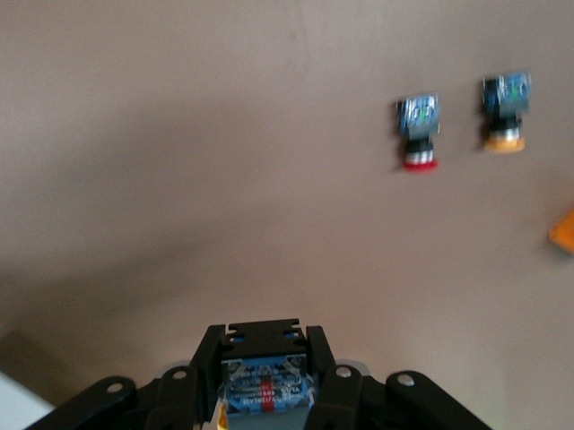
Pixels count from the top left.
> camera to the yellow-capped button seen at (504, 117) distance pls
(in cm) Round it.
Close to 37 centimetres.
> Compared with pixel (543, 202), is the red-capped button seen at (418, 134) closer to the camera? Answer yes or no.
Yes.
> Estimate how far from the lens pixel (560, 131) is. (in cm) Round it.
Its depth is about 40 centimetres.
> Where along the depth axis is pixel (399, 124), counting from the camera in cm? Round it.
Around 37 centimetres.
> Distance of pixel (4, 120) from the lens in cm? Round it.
33 centimetres or so.
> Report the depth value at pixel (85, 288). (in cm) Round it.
Roughly 40 centimetres.
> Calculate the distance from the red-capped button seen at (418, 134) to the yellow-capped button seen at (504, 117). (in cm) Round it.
approx 10 centimetres
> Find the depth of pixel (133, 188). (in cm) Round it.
About 37 centimetres.
